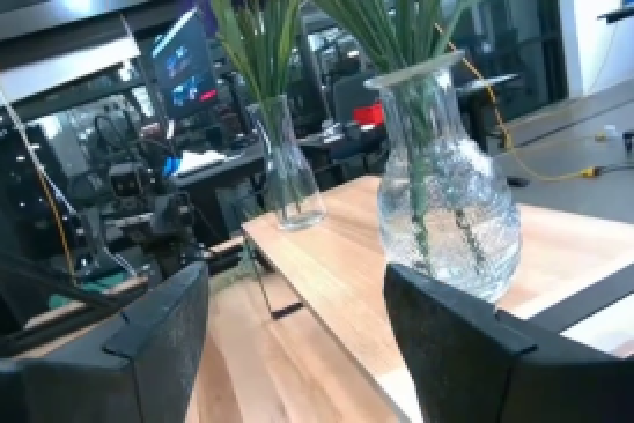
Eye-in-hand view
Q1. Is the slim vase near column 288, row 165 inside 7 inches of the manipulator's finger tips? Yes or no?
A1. no

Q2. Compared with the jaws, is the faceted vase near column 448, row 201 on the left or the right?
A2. Right, as far as I can tell.

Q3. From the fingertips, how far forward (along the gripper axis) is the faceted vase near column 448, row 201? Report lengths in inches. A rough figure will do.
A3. Approximately 4 inches.

